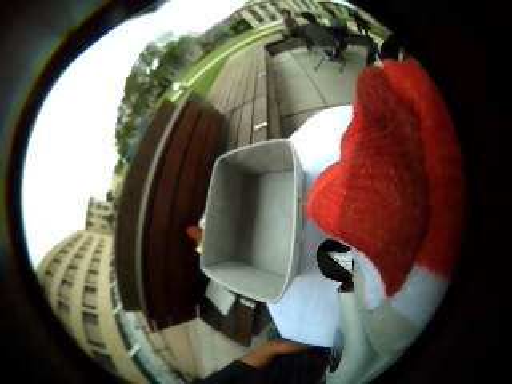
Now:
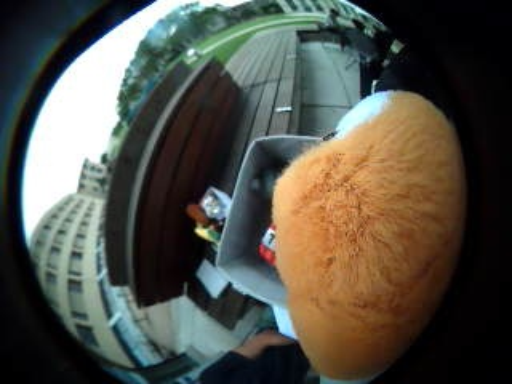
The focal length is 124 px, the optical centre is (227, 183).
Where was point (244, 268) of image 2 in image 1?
[228, 269]
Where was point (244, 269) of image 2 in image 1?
[228, 270]
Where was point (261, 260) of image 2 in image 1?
[249, 263]
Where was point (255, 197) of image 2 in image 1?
[230, 205]
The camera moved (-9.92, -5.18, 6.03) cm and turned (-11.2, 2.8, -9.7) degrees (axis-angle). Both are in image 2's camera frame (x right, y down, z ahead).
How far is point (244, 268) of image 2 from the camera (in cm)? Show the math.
Match in image 1: (228, 269)
Lens distortion: too large to triangulate
Depth by eye ≈ 31.8 cm
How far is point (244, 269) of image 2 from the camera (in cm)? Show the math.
Match in image 1: (228, 270)
Lens distortion: too large to triangulate
Depth by eye ≈ 31.0 cm
